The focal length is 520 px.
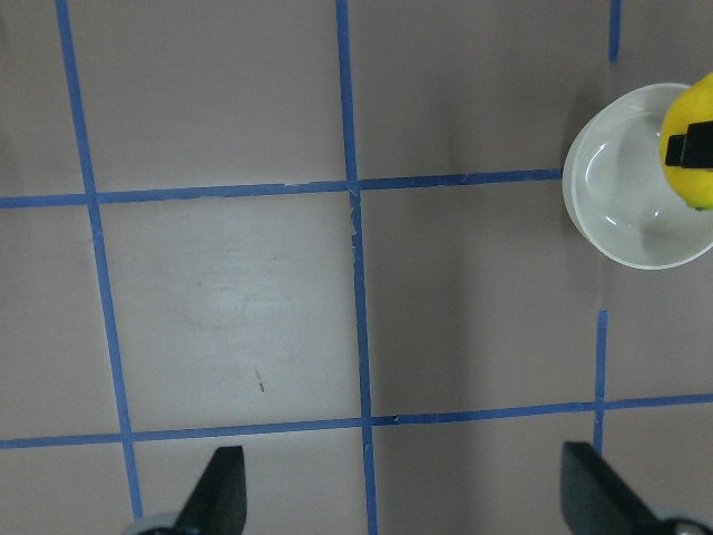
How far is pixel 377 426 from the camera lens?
1.726 ft

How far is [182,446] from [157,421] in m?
0.035

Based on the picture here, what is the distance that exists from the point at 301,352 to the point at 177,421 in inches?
5.67

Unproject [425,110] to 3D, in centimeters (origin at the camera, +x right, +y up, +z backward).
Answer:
(5.8, 14.1, -46.8)

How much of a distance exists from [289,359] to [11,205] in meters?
0.291

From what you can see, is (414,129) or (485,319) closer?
(414,129)

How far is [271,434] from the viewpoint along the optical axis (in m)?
0.523

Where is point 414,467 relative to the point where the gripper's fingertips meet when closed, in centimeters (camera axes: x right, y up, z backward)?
(4.4, -15.1, -37.6)

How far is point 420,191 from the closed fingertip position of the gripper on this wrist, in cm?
34.9

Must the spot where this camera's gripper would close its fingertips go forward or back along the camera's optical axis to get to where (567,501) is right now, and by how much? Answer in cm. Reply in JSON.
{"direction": "back", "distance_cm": 2.0}

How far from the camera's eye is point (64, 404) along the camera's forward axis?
0.508 metres

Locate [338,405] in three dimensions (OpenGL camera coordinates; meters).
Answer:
(-0.023, -0.140, -0.520)

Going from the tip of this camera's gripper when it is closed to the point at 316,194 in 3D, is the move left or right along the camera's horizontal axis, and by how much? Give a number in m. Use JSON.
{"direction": "left", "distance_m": 0.053}

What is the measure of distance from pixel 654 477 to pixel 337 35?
1.816 ft

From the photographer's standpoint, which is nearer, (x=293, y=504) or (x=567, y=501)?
(x=567, y=501)

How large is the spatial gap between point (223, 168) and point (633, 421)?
48.5cm

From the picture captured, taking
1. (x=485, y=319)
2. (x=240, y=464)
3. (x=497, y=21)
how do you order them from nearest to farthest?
(x=240, y=464), (x=497, y=21), (x=485, y=319)

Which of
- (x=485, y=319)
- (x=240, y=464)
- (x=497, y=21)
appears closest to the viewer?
(x=240, y=464)

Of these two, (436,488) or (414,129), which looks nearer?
(414,129)

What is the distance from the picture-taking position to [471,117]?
471 millimetres

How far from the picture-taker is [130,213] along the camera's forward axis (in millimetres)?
475

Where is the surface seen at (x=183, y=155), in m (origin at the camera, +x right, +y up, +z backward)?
(-0.161, 0.101, -0.467)

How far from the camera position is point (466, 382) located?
20.48 inches

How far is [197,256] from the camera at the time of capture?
48.5 cm

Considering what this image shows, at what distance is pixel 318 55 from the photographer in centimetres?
45.5

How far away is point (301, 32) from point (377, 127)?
10.4 centimetres

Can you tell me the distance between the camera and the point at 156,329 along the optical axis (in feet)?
1.631
